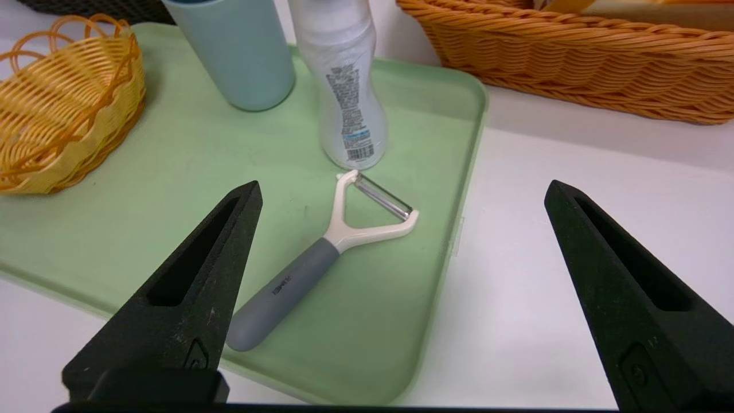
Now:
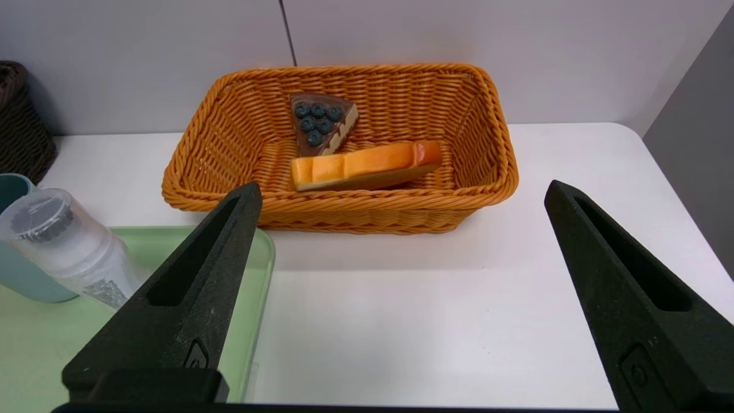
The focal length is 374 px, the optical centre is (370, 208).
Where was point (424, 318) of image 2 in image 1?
[676, 216]
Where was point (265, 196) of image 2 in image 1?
[531, 14]
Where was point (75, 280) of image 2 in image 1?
[331, 54]
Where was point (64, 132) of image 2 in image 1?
out of view
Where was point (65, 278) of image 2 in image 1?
[323, 47]
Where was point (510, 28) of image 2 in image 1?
out of view
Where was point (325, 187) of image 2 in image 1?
[623, 11]
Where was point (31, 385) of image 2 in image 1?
[231, 182]
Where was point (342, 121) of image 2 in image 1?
out of view
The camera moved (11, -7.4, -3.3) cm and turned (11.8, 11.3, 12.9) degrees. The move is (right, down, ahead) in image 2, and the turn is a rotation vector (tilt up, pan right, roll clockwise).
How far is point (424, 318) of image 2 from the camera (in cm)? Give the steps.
In image 1: (676, 216)
Lens distortion: small
Corrected for the turn = (676, 216) rotated by (-11.8, -11.3, -12.9) degrees = (574, 234)
Disparity in x = 574 − 424 = 150 px
Pixels from centre = 574 − 370 = 204 px
Depth = (focal length × move right − pixels from centre × move ahead) ÷ disparity = (374 × 11 − 204 × (-3.3)) ÷ 150 = (4114 − (-673.2)) ÷ 150 = 4787.2 ÷ 150 = 31.9 cm
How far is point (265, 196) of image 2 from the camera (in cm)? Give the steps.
In image 1: (531, 14)
Lens distortion: small
Corrected for the turn = (531, 14) rotated by (-11.8, -11.3, -12.9) degrees = (408, 91)
Disparity in x = 408 − 265 = 143 px
Pixels from centre = 408 − 370 = 38 px
Depth = (focal length × move right − pixels from centre × move ahead) ÷ disparity = (374 × 11 − 38 × (-3.3)) ÷ 143 = (4114 − (-125.4)) ÷ 143 = 4239.4 ÷ 143 = 29.6 cm
